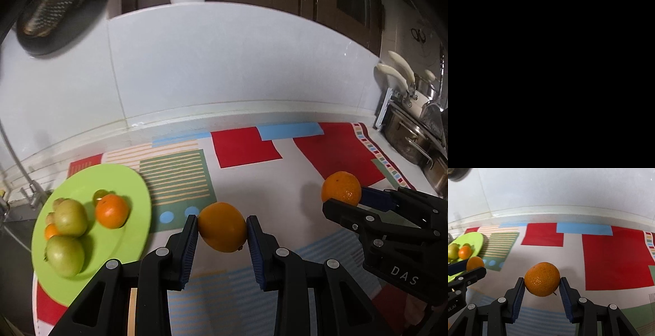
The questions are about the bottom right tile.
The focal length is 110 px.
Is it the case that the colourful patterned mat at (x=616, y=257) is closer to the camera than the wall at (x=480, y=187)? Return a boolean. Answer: true
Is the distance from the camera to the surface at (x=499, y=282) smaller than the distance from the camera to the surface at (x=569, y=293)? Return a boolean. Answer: false
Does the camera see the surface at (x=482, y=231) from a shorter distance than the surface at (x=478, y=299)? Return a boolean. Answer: false
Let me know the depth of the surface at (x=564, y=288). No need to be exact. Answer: Approximately 92 millimeters.
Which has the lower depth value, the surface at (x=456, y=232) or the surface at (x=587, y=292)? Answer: I'd say the surface at (x=587, y=292).
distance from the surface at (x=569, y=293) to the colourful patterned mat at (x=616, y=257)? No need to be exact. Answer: Around 182 millimeters, point to point.
